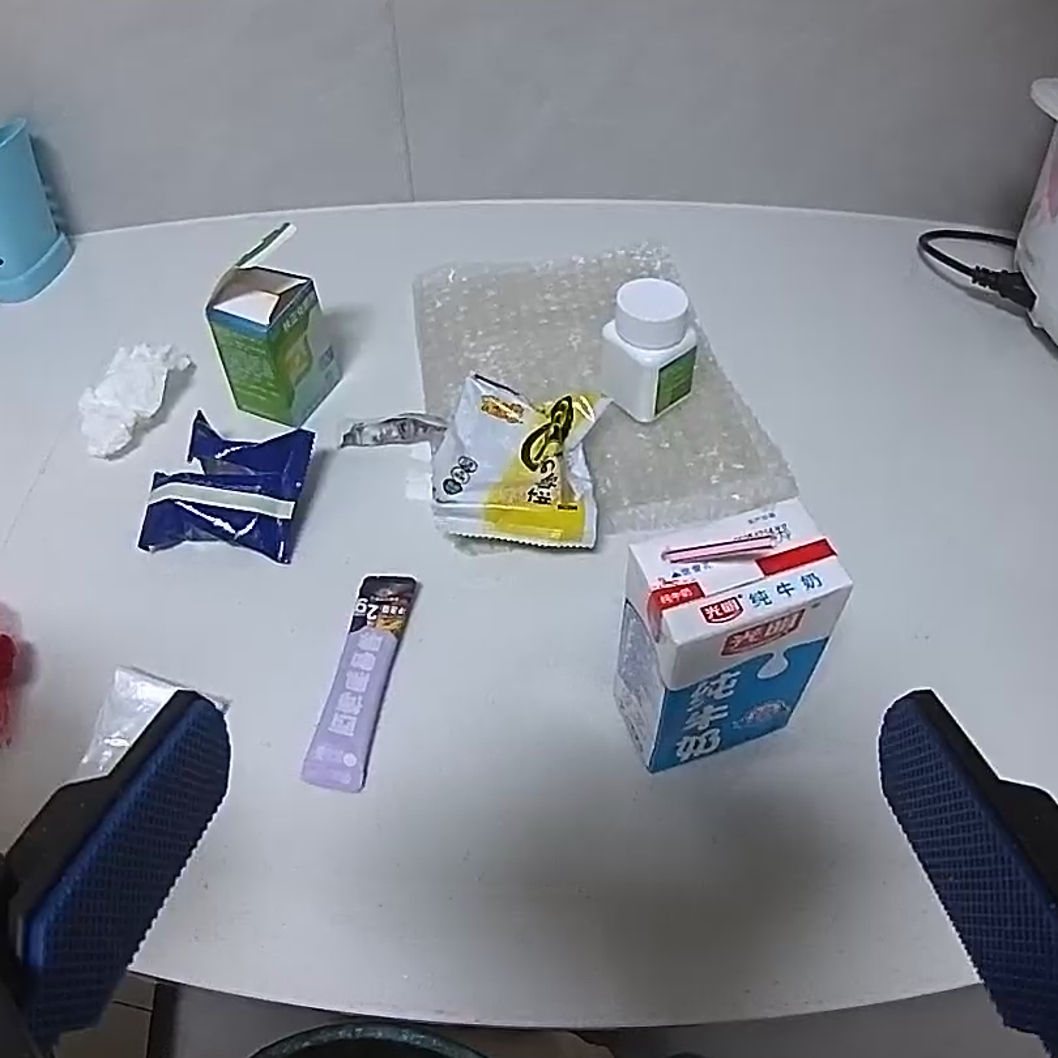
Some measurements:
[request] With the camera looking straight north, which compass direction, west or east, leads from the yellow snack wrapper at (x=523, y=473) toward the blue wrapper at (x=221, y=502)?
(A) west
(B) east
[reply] (A)
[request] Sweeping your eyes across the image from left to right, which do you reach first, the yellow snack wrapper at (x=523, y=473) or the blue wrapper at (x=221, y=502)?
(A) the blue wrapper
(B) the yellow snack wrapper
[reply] (A)
